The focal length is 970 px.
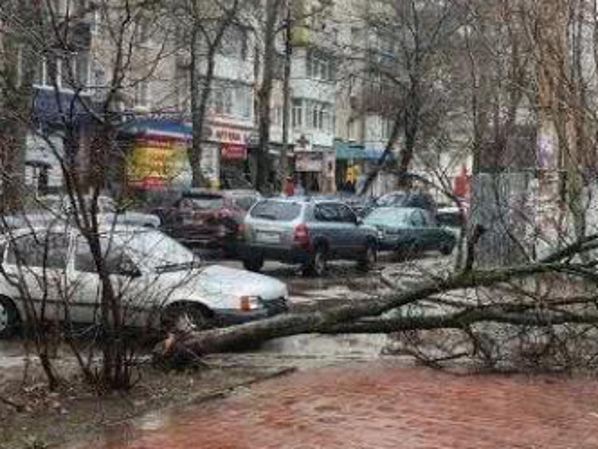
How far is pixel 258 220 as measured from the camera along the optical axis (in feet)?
69.8

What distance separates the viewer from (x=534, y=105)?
1449cm

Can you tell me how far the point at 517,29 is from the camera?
1399 centimetres

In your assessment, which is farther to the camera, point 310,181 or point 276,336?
point 310,181

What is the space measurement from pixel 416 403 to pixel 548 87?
654 centimetres

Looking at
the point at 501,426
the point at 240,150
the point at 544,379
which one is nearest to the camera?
the point at 501,426

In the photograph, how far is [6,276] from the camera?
26.4 feet

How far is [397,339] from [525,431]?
12.6 feet

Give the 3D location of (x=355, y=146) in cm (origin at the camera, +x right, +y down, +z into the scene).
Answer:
(370, -502, 6280)

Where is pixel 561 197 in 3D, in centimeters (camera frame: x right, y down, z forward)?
(357, -37, 1294)

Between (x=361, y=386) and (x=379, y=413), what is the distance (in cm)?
114

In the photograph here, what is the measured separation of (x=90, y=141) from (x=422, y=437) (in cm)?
347

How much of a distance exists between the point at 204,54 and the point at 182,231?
18927mm

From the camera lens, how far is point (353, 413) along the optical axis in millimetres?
7665

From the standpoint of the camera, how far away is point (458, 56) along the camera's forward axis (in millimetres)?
32459

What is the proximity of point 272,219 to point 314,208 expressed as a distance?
1085 millimetres

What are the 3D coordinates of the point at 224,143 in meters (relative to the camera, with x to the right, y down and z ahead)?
(-3.70, -4.06, 49.23)

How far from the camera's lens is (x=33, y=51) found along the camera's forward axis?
787cm

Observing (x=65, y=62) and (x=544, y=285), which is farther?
(x=544, y=285)

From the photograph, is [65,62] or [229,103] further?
[229,103]

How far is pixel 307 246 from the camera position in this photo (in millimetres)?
20923

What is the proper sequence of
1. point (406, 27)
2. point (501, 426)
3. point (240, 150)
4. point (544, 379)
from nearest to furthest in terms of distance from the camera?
1. point (501, 426)
2. point (544, 379)
3. point (406, 27)
4. point (240, 150)

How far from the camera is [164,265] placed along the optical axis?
10013mm
